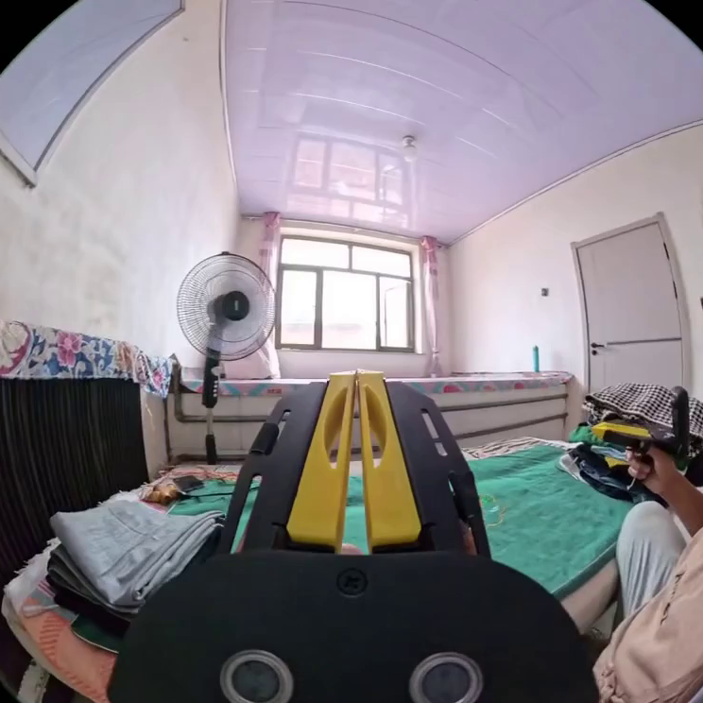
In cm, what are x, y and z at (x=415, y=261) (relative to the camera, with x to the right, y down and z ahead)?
(124.5, -180.0, 505.3)

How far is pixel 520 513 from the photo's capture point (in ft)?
2.289

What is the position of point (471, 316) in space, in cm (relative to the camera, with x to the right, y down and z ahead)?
(216.4, -67.3, 451.5)

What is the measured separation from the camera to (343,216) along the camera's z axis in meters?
4.352

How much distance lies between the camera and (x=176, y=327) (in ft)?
5.984

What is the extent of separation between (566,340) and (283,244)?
15.216 ft

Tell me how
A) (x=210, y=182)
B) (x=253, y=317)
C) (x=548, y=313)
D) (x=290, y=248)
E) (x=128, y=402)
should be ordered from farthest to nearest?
(x=290, y=248), (x=548, y=313), (x=210, y=182), (x=253, y=317), (x=128, y=402)

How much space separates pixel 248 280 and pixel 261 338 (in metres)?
0.318

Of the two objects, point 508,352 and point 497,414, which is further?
point 508,352

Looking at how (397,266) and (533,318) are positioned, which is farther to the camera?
(397,266)

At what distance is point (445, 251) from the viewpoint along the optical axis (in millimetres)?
5148

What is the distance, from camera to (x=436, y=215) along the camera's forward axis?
4.197 meters

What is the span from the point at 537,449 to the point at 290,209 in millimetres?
4540

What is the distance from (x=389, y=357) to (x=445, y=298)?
167.7 cm

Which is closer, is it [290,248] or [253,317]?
[253,317]

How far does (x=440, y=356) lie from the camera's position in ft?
16.068

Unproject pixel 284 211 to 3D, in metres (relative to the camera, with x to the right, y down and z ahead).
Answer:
(-1.110, -2.354, 4.083)

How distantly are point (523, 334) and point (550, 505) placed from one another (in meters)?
3.414

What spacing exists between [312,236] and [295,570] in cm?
504.4

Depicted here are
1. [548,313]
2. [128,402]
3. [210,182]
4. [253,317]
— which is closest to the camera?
[128,402]

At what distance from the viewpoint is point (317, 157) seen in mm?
2923

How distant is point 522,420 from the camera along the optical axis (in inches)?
97.80

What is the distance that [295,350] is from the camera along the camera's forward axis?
427.1cm
